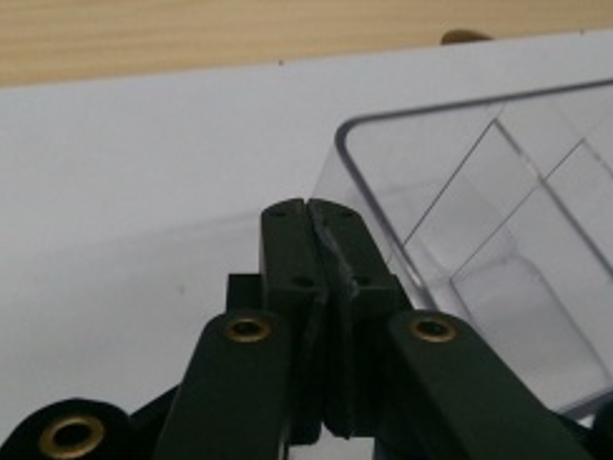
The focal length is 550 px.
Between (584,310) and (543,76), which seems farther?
(543,76)

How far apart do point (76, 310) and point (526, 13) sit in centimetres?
35.3

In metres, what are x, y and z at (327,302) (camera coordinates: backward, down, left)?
(-0.086, 0.012, -0.003)

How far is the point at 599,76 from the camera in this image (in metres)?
0.323

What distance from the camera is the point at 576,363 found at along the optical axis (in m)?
0.206

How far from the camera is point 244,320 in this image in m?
0.075

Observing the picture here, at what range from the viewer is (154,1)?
0.978 feet

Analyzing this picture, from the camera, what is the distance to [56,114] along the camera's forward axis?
217 millimetres

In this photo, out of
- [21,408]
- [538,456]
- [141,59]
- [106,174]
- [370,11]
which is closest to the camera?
[538,456]

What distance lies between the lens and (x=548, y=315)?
21.6cm

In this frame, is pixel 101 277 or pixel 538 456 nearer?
pixel 538 456

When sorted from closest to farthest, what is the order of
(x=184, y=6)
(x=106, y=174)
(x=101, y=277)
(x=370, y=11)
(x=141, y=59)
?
(x=101, y=277), (x=106, y=174), (x=141, y=59), (x=184, y=6), (x=370, y=11)

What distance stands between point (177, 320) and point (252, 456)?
0.131 metres

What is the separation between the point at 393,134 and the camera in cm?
10.1

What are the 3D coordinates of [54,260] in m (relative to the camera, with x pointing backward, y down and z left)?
(-0.180, 0.010, 0.087)

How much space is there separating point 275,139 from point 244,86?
0.033 metres

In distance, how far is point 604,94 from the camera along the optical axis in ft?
0.448

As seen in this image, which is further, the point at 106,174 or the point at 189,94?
the point at 189,94

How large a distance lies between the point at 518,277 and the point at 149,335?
145 millimetres

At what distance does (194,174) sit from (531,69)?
0.672 feet

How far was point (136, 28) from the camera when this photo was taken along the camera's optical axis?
28.3 cm

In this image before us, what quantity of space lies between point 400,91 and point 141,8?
0.484 ft

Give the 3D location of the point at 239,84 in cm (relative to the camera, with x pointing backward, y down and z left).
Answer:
(-25.1, -6.7, 3.1)
